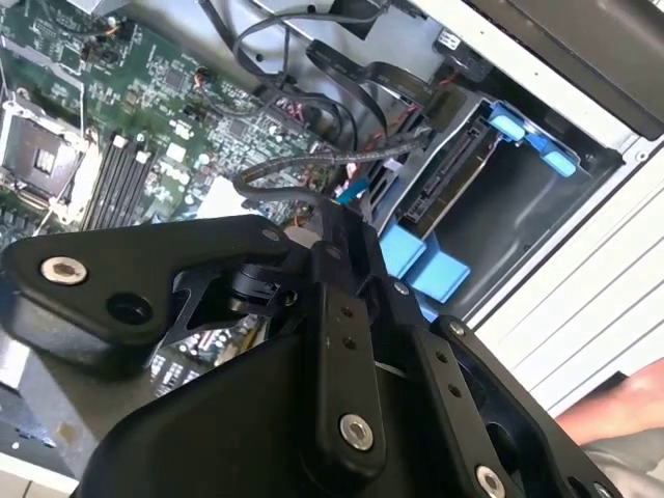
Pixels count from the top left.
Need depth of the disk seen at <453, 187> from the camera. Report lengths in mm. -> 207
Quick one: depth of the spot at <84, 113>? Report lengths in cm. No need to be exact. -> 33
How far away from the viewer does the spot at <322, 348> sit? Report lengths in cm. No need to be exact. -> 8
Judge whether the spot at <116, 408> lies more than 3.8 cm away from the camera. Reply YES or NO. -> YES
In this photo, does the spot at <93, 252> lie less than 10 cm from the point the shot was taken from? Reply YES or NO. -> YES
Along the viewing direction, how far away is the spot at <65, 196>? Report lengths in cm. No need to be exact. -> 37
